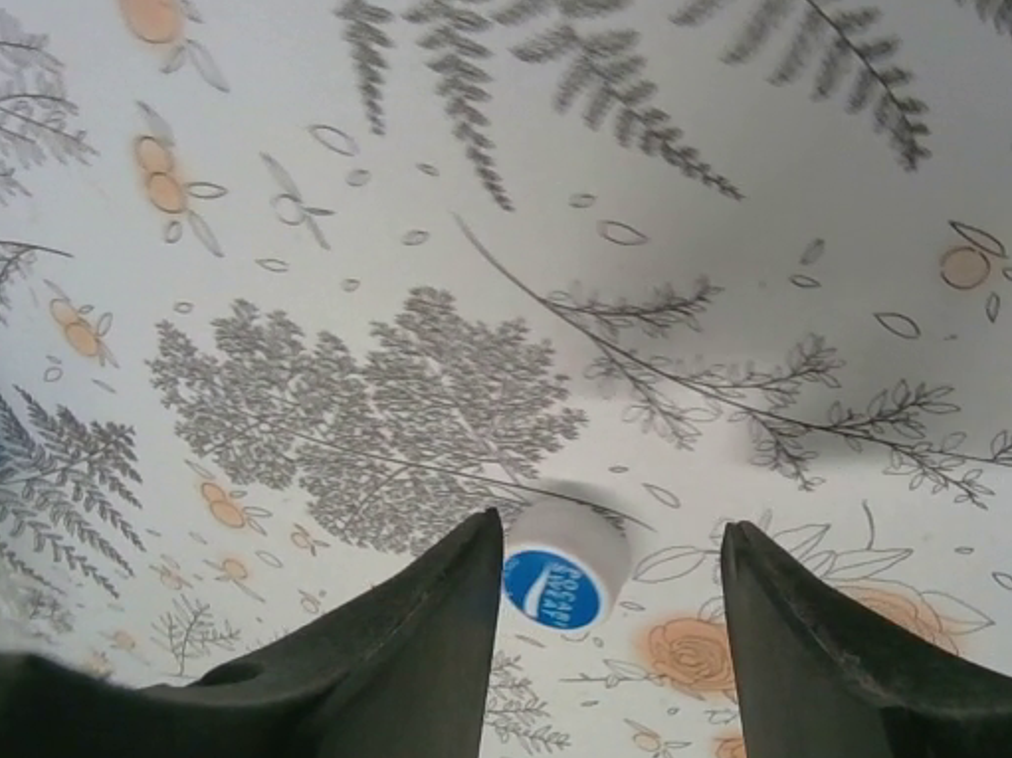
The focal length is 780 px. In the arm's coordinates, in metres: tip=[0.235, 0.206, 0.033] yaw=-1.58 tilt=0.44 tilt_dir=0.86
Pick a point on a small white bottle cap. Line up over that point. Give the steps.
Small white bottle cap: pixel (565, 572)
Spot straight below the gripper: (650, 461)
Offset right in the image ≈ -0.016 m
Offset up in the image ≈ -0.024 m
Image right, in the arm's axes = (cos(yaw), sin(yaw)) = (cos(-1.58), sin(-1.58)) = (-0.009, -1.000)
Image up, in the arm's axes = (-sin(yaw), cos(yaw)) = (1.000, -0.009)
Move = offset right · image right + offset up · image up = -0.016 · (-0.009, -1.000) + (-0.024) · (1.000, -0.009) = (-0.024, 0.016) m
New position = tip + move = (0.235, 0.206) + (-0.024, 0.016) = (0.211, 0.222) m
Distance to move = √((-0.024)² + 0.016²) = 0.029 m
Lined up before the move (within 0.02 m)? 0.029 ≥ 0.02, so no
